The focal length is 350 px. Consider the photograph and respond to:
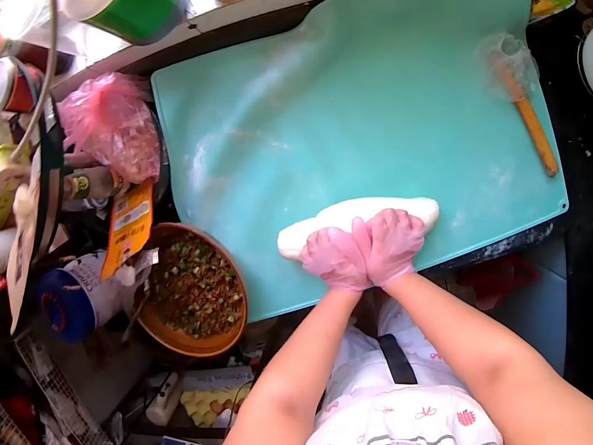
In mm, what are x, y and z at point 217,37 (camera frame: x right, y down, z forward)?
(-144, -296, 506)

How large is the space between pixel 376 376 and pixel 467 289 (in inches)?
38.23

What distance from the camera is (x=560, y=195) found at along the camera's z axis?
1.697ft

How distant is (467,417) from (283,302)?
0.410 meters

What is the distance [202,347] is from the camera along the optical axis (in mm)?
610

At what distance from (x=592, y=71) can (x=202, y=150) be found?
0.667 metres

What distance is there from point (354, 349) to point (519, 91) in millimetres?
583

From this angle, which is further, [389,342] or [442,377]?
[389,342]

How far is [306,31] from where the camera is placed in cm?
48.7

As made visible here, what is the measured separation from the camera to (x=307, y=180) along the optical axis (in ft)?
1.881

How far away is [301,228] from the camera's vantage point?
53.9 centimetres

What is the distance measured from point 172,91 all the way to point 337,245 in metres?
0.385

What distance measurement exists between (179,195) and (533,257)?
2.811 feet

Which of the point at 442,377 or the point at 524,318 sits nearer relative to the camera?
the point at 442,377

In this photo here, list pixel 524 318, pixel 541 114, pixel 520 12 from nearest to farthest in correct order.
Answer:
pixel 520 12
pixel 541 114
pixel 524 318

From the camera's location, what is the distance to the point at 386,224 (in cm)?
48.1

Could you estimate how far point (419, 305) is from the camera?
453 mm

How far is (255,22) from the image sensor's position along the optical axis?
19.31 inches

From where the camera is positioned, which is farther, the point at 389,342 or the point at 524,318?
the point at 524,318

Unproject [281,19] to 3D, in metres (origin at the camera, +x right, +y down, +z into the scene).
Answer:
(-0.036, -0.316, 0.485)

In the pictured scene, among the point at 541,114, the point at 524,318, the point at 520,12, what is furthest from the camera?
the point at 524,318

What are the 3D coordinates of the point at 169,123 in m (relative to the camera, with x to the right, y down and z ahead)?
(-0.230, -0.166, 0.570)

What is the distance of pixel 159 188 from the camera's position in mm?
573
